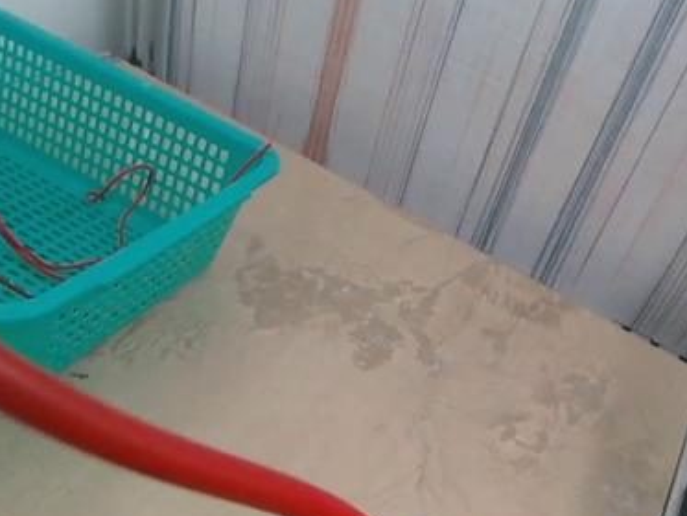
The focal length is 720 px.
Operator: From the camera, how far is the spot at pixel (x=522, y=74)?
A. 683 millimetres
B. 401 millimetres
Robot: A.
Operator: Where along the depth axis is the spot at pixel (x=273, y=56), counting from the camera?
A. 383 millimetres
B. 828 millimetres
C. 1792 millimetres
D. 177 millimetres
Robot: B.
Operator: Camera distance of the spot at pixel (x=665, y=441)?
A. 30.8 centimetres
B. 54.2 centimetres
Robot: B.
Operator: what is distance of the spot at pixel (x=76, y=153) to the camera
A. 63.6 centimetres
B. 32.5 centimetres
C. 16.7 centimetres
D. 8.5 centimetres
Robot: A.
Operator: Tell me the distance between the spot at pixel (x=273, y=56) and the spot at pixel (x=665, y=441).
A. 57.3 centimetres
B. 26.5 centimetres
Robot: A.
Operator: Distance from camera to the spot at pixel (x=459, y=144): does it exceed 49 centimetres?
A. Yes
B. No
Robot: A.
